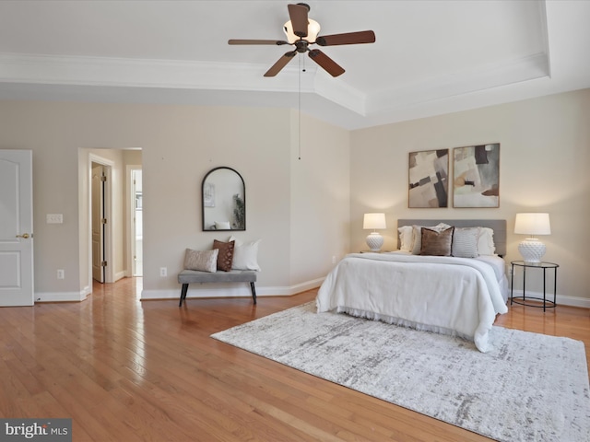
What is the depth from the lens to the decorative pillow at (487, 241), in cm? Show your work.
Edge pixels: (486, 227), (486, 255)
Actual size across the view: about 38.2 cm
Apparent size = 255 - 227 = 28 px
Focal length: about 340 px
Distance from the camera = focal length * actual size / apparent size = 340 * 38.2 / 28 = 463.9 cm
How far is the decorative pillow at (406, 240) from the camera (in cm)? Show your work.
Edge pixels: (405, 225), (405, 251)
Actual size across the view: about 39.9 cm
Apparent size = 251 - 225 = 26 px
Distance from the camera = focal length * actual size / apparent size = 340 * 39.9 / 26 = 521.8 cm
